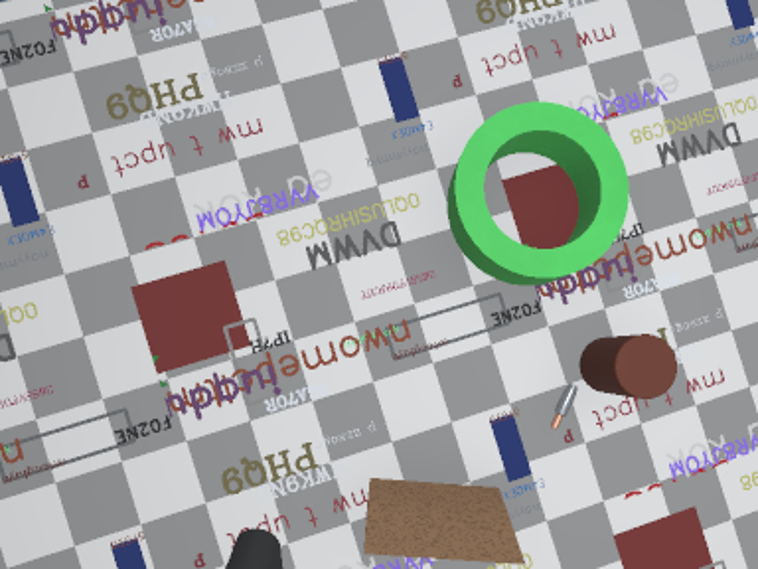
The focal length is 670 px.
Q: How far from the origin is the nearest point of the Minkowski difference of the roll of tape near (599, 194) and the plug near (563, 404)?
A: 7 centimeters
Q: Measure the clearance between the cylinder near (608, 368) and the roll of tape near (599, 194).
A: 5 centimeters
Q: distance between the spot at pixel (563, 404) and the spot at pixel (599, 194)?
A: 14 centimeters
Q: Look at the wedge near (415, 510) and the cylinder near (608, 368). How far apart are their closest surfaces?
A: 9 centimeters
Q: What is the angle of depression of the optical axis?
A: 84 degrees
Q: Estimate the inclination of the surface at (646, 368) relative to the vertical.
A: 90 degrees
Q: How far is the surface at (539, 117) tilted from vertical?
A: 90 degrees
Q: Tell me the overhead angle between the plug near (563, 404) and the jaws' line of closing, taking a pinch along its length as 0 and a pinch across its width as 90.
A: 65 degrees
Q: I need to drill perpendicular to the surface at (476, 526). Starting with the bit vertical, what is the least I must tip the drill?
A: 75 degrees
